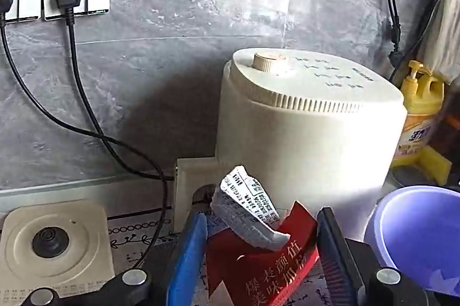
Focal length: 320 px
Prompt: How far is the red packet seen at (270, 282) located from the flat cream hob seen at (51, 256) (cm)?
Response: 36.2

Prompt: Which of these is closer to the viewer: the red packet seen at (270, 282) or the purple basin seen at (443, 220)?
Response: red packet

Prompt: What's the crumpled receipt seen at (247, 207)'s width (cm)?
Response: 1.8

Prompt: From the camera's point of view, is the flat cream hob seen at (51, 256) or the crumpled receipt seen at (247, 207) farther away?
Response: flat cream hob

